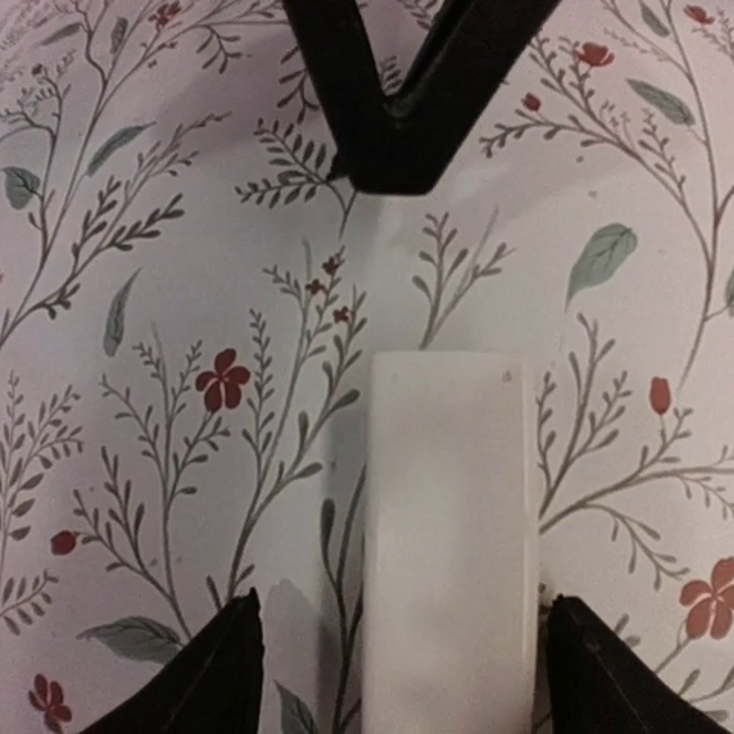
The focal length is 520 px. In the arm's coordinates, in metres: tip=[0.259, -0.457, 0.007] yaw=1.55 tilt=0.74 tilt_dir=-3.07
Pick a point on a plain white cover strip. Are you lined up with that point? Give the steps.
Plain white cover strip: at (450, 535)
Going straight down, the gripper lands at: (405, 623)
Gap right in the image ~ 0.010 m
Gap up in the image ~ 0.018 m
Image right, in the arm's axes = (cos(yaw), sin(yaw)) = (cos(1.55), sin(1.55)) = (0.021, 1.000)
Image up, in the arm's axes = (-sin(yaw), cos(yaw)) = (-1.000, 0.021)
Move = gap right * image right + gap up * image up = 0.010 * (0.021, 1.000) + 0.018 * (-1.000, 0.021) = (-0.018, 0.010) m
Target = tip + move = (0.259, -0.457) + (-0.018, 0.010) = (0.241, -0.447) m
Distance to move = sqrt((-0.018)**2 + 0.010**2) = 0.021 m
Lined up (within 0.02 m)? 0.021 >= 0.02, so no
